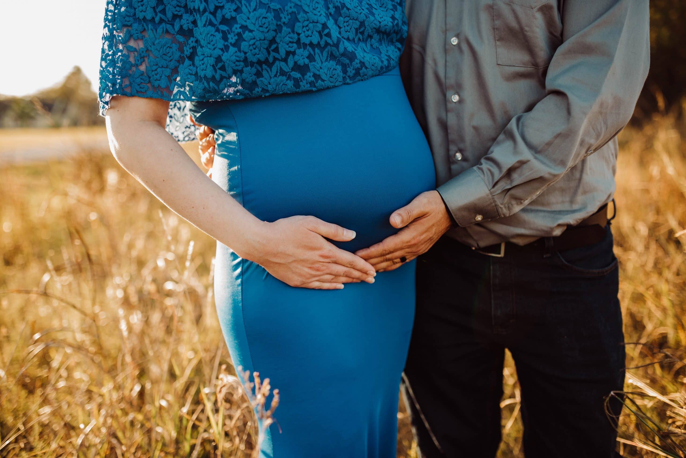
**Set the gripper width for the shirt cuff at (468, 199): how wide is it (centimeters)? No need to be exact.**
8 cm

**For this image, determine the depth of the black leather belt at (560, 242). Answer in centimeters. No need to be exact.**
82 cm

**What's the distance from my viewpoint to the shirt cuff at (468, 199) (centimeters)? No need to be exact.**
76 cm

